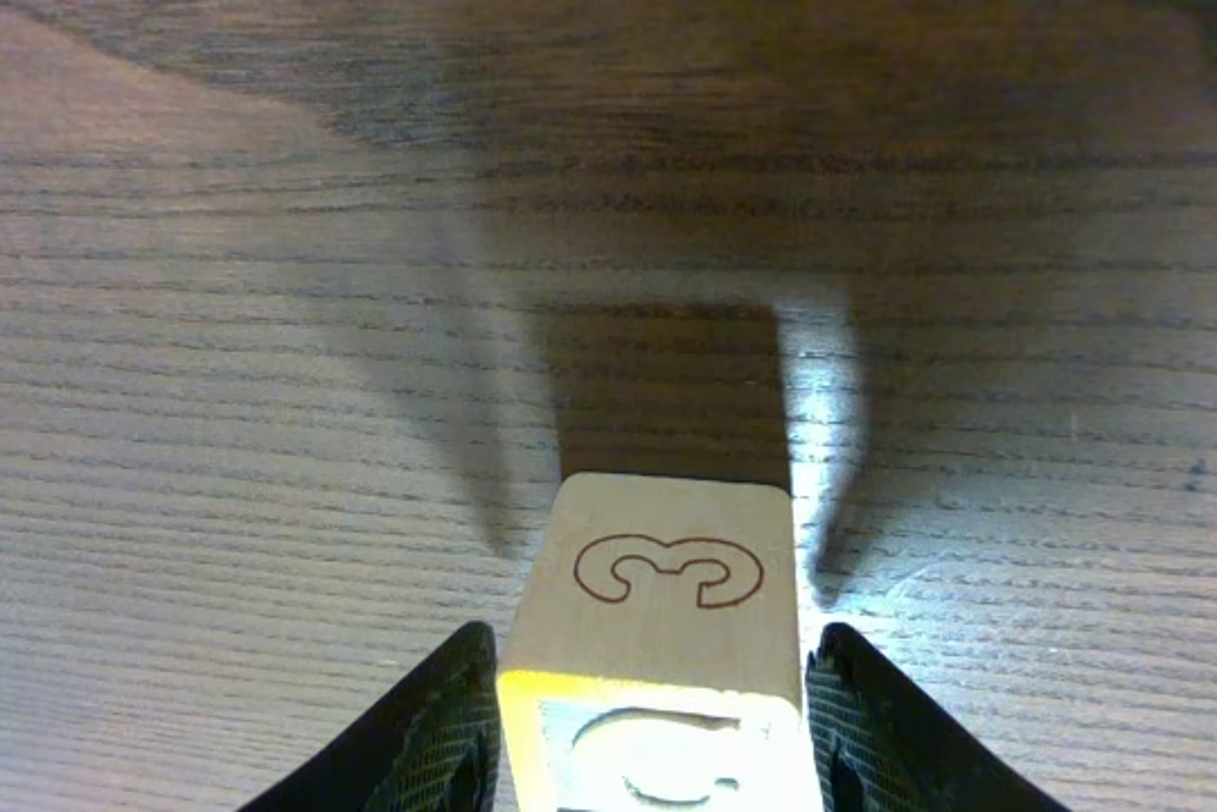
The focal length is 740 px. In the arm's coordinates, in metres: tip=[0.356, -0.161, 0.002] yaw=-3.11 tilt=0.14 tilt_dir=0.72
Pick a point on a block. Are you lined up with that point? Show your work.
Block: pixel (650, 675)
Where the gripper would land: (640, 665)
Error right in the picture ≈ 0.004 m
Error up in the picture ≈ 0.021 m
Picture right, in the arm's axes = (cos(yaw), sin(yaw)) = (cos(-3.11), sin(-3.11)) = (-1.000, -0.032)
Picture up, in the arm's axes = (-sin(yaw), cos(yaw)) = (0.032, -1.000)
Move = error right × picture right + error up × picture up = 0.004 × (-1.000, -0.032) + 0.021 × (0.032, -1.000) = (-0.003, -0.021) m
New position = tip + move = (0.356, -0.161) + (-0.003, -0.021) = (0.353, -0.182) m
Length of the move = √((-0.003)² + (-0.021)²) = 0.021 m
Lined up (within 0.02 m)? 0.021 ≥ 0.02, so no
